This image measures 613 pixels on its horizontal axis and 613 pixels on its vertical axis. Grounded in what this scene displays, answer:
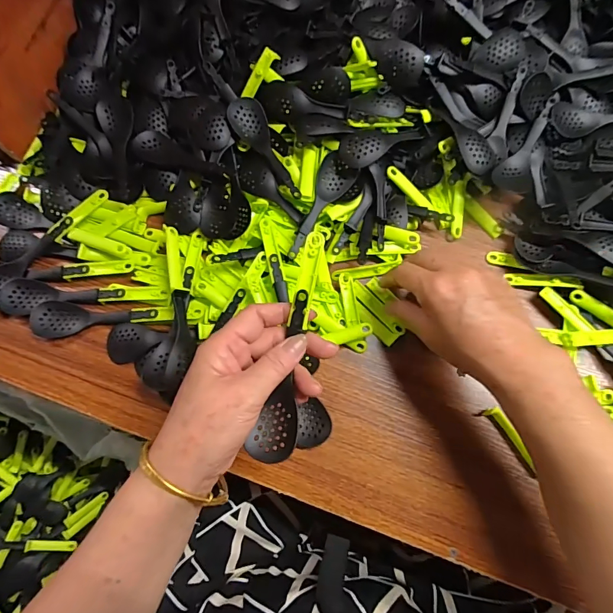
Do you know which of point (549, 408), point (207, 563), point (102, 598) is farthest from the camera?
point (207, 563)

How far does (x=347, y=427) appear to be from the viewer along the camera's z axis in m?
0.383

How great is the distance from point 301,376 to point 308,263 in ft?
0.286

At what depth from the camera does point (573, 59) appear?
1.397 feet

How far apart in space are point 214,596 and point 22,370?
30.3 centimetres

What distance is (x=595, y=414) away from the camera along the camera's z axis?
0.270 metres

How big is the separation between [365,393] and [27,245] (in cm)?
40.4

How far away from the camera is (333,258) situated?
421 mm

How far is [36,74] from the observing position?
449mm

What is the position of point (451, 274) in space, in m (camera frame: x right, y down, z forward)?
(0.118, -0.026, 0.318)

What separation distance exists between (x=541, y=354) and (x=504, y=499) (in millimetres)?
168

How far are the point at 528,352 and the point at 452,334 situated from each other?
55 millimetres

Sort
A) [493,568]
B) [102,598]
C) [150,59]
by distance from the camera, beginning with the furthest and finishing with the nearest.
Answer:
[150,59]
[493,568]
[102,598]

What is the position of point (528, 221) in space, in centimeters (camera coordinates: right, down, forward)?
(23.7, -9.1, 41.6)

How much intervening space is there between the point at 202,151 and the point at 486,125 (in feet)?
1.029

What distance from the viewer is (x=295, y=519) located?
466 mm

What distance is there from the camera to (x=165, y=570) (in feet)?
0.901

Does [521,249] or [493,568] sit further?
[521,249]

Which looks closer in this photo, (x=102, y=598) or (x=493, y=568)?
(x=102, y=598)

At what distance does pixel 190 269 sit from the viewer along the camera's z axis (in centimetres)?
41.5

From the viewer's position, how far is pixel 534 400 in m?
0.280

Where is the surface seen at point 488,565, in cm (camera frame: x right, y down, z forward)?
(16.5, 23.5, 35.0)

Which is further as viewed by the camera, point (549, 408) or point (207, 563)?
point (207, 563)
